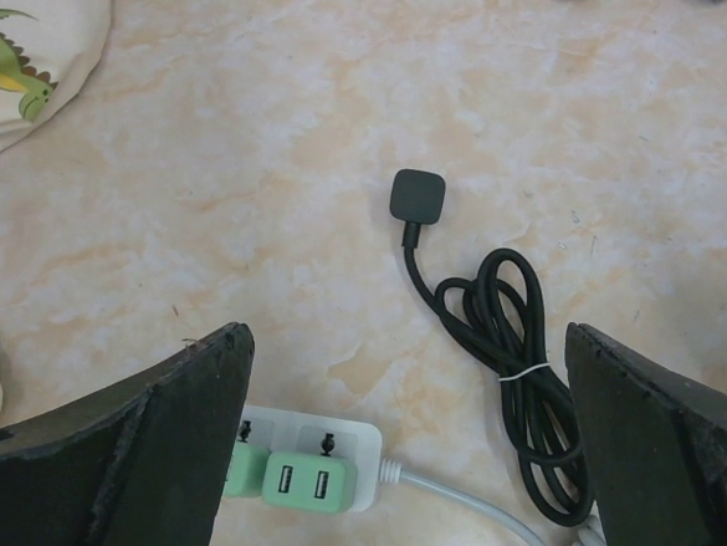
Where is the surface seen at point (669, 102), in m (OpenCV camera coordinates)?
(0.244, -0.136, 0.405)

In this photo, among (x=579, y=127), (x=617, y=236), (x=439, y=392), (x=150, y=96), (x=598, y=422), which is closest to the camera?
(x=598, y=422)

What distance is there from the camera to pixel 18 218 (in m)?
0.42

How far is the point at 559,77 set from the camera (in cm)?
42.2

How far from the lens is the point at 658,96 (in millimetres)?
409

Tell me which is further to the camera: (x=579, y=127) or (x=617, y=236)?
(x=579, y=127)

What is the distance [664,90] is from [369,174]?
248mm

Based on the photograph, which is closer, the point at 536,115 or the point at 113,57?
the point at 536,115

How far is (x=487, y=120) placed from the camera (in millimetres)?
414

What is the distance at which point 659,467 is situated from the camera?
3.51 inches

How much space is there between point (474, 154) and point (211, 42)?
0.24 m

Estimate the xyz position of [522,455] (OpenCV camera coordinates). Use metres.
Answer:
(0.092, 0.105, 0.302)

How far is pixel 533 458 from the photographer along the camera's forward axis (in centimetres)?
29.7

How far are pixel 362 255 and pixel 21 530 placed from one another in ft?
1.06

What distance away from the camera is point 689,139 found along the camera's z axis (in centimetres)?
39.2

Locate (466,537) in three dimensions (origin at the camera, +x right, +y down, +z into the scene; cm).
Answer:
(6.1, 15.6, 31.3)

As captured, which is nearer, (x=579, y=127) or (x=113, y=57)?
(x=579, y=127)

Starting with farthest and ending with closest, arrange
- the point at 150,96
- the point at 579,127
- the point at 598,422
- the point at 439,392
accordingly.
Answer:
the point at 150,96, the point at 579,127, the point at 439,392, the point at 598,422

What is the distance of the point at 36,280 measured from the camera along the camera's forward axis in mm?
399

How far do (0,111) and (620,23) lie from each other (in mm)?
492

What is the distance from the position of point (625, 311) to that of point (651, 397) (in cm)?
28.9

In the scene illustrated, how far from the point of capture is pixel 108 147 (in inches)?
17.11

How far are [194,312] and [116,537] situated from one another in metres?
0.30
